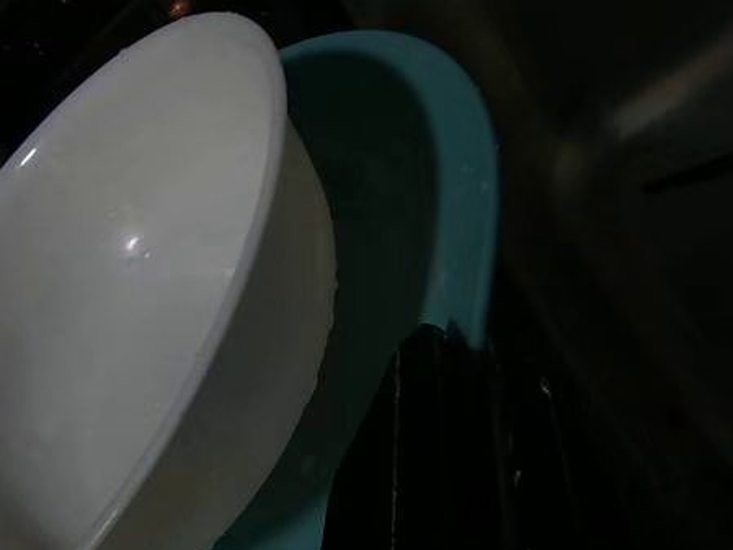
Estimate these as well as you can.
camera range to the point at [204, 474]: 95 millimetres
camera range to the point at [103, 232]: 195 millimetres
camera range to the point at [165, 542]: 98 millimetres
